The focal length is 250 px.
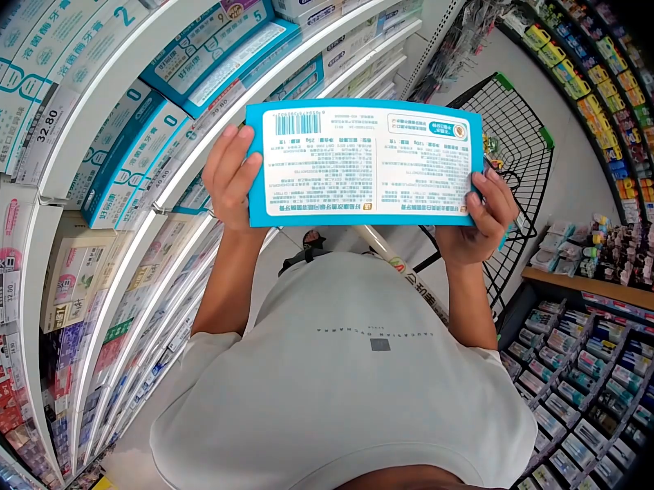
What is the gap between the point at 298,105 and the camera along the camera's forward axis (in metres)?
0.186

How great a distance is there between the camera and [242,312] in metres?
0.338

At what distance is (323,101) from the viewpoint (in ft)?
0.607

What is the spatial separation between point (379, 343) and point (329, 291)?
110mm

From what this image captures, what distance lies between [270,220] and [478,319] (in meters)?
0.311

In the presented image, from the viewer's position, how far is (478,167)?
0.648ft

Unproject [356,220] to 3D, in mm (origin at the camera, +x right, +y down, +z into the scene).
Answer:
(25, -21, 218)

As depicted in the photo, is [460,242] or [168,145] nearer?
[460,242]

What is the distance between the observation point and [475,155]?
195 millimetres

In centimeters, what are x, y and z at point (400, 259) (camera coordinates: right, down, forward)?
(13.3, 2.6, 44.2)

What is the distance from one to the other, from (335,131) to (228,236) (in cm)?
18.2

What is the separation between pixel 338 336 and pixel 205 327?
198mm

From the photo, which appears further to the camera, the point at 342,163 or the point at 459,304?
the point at 459,304

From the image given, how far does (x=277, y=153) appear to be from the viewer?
19.6cm

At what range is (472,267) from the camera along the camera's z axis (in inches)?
11.42

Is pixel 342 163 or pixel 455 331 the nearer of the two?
pixel 342 163

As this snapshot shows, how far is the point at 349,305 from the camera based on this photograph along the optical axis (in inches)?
11.27

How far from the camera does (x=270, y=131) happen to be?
0.191 m

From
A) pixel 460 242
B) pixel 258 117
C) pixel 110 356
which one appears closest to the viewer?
pixel 258 117

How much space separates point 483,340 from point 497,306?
1.514 m

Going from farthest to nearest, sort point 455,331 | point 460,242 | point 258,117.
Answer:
point 455,331
point 460,242
point 258,117

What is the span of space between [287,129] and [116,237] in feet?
1.072

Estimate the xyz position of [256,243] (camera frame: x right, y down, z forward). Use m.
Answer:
(-0.084, -0.002, 0.295)
